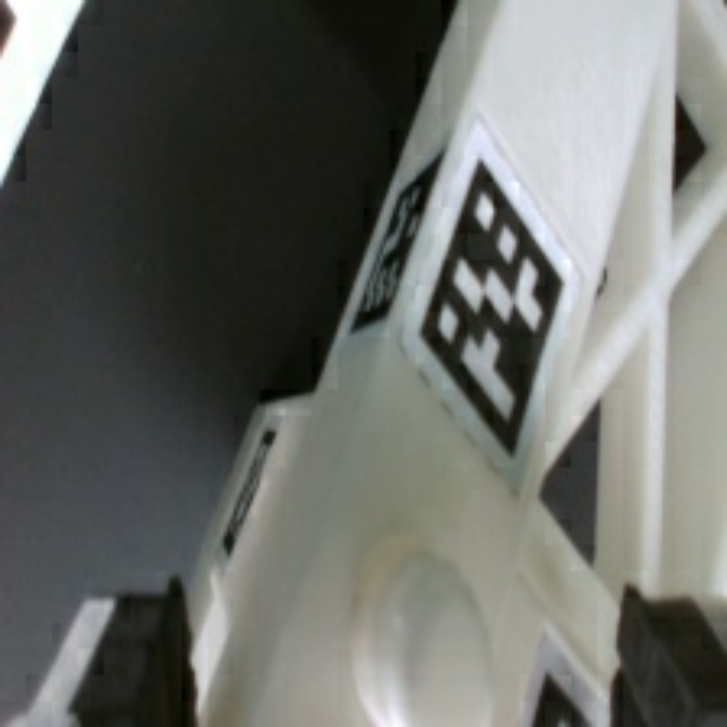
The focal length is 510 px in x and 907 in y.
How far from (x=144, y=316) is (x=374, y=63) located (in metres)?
0.083

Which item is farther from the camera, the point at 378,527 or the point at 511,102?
the point at 511,102

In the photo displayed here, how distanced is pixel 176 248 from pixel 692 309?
164mm

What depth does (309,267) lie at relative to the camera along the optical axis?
0.521 ft

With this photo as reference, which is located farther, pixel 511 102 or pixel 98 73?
pixel 98 73

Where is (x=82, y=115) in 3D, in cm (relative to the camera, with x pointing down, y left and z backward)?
(-3.9, 8.2, -14.7)

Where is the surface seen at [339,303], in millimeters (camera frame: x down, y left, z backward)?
(-10, 9, -162)

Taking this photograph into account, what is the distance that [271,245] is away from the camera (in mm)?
157

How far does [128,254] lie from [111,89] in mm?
27

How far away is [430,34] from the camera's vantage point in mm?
147

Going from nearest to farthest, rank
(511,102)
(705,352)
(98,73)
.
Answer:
(511,102) → (98,73) → (705,352)

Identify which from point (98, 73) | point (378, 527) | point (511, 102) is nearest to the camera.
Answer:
point (378, 527)

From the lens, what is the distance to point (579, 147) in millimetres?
113

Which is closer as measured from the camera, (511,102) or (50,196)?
(511,102)

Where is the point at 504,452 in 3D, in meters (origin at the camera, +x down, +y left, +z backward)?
(0.009, -0.023, -0.086)

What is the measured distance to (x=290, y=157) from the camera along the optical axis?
5.97 inches

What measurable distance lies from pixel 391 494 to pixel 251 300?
0.308 ft

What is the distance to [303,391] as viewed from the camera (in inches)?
6.59

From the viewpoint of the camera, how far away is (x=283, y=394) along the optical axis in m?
0.167

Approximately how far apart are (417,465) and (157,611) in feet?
0.136

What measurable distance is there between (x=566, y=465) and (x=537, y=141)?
0.089 meters

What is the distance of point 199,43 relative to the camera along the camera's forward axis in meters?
0.144

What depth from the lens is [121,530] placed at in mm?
176
